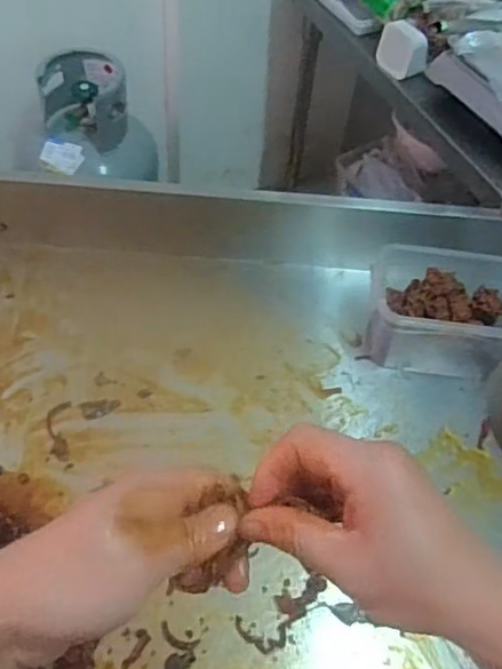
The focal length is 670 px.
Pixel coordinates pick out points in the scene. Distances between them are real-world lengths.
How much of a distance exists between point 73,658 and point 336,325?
1.955 feet

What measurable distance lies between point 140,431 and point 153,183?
27.85 inches

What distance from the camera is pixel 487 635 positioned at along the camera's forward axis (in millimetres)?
301

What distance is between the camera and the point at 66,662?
760mm

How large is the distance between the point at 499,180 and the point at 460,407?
38.1 cm

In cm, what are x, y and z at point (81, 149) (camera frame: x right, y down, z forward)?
(-34.5, -37.9, 135.0)

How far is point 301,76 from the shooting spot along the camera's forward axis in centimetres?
155.0

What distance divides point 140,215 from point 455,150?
55.2 cm

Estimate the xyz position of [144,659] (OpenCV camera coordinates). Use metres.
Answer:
(-0.120, 0.365, 0.789)

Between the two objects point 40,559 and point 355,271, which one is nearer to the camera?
point 40,559

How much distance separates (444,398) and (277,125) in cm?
94.2

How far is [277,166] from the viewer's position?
5.767ft

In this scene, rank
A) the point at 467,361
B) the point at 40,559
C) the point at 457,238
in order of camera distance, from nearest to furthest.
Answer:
1. the point at 40,559
2. the point at 467,361
3. the point at 457,238

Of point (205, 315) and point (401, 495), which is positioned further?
point (205, 315)

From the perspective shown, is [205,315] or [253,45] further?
[253,45]

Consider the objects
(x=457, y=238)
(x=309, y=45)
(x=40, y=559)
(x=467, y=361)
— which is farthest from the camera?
(x=309, y=45)

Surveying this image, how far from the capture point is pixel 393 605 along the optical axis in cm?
30.8

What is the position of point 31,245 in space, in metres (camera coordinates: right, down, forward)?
(-0.367, -0.150, 1.118)

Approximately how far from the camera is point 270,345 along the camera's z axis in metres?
1.06

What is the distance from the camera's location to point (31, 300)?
3.505 feet

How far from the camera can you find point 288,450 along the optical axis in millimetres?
326

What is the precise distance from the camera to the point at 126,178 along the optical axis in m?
1.44

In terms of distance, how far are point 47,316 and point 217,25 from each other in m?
1.07
